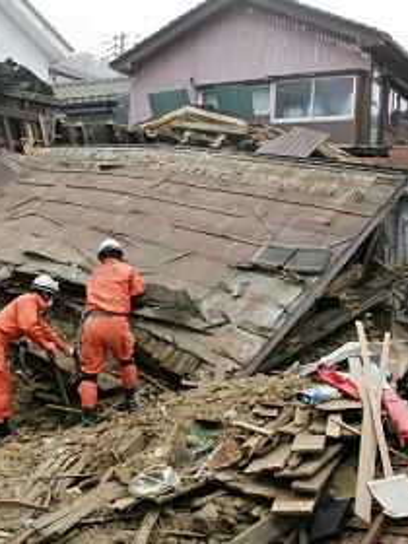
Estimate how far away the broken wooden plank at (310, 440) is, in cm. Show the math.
Opposite edges: (292, 442), (326, 442)
Real size ≈ 21.0 cm
Apparent size = 326 - 292 = 34 px
Focal length ≈ 750 px
Distance from the camera = focal length · real size / apparent size = 750 · 21.0 / 34 = 463.2 cm
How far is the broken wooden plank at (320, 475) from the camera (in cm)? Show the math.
Opposite edges: (291, 487), (341, 458)
Real size ≈ 35.3 cm
Apparent size = √((341 - 291)² + (487 - 458)²) = 58 px
Distance from the camera = focal length · real size / apparent size = 750 · 35.3 / 58 = 456.5 cm
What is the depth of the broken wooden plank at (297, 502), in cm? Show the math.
Opposite edges: (272, 501), (315, 507)
Real size ≈ 25.4 cm
Apparent size = √((315 - 272)² + (507 - 501)²) = 43 px
Distance from the camera = focal length · real size / apparent size = 750 · 25.4 / 43 = 443.0 cm
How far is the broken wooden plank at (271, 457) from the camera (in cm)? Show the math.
Opposite edges: (244, 472), (291, 444)
Real size ≈ 34.6 cm
Apparent size = √((291 - 244)² + (472 - 444)²) = 55 px
Distance from the camera = focal length · real size / apparent size = 750 · 34.6 / 55 = 471.8 cm
